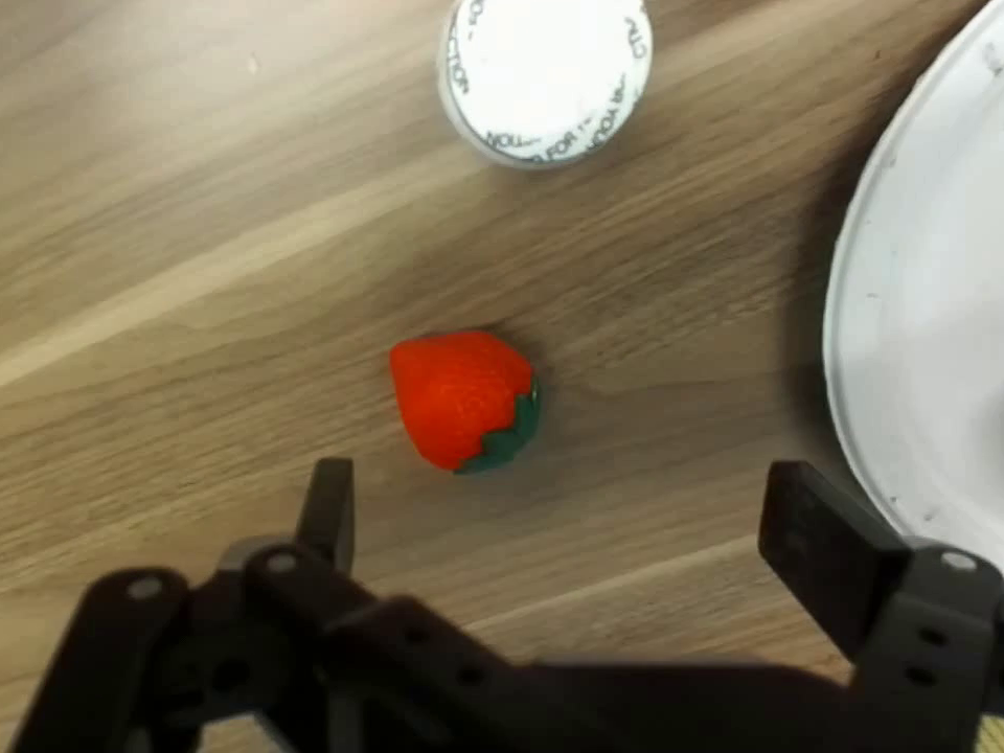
### What's the minimum gripper opening that fits around the blunt-tipped strawberry? (in cm)
4.2 centimetres

### Give me the range from the camera to the blunt-tipped strawberry. (in cm)
21.8 centimetres

